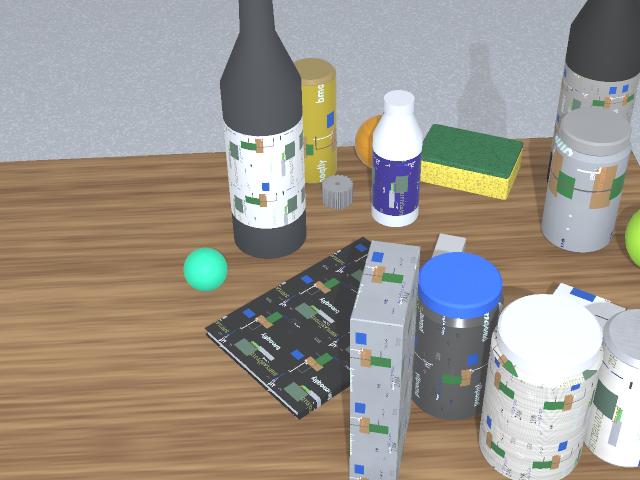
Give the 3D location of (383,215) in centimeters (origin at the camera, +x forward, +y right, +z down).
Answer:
(106.1, 6.7, -2.6)

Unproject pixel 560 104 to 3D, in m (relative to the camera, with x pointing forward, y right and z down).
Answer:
(1.054, 0.251, -0.141)

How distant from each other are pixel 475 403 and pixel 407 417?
59 millimetres

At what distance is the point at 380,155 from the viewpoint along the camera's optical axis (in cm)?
101.7

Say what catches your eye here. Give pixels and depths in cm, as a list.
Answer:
- box (382,360): 71.2 cm
- ball (205,269): 96.6 cm

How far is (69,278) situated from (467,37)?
2.390 m

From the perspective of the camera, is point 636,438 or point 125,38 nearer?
point 636,438

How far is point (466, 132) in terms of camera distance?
113.7 centimetres

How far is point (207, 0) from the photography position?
3417 mm

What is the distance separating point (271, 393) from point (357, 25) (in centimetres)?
251.9

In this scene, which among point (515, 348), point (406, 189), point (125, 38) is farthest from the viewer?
point (125, 38)

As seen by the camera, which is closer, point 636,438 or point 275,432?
point 636,438

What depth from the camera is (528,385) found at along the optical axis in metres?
0.738

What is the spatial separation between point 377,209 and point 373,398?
1.168 feet

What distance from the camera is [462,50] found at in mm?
3127

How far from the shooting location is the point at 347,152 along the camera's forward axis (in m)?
1.173

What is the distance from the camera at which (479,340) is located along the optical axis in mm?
799

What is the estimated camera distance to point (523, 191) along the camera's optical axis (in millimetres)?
1110
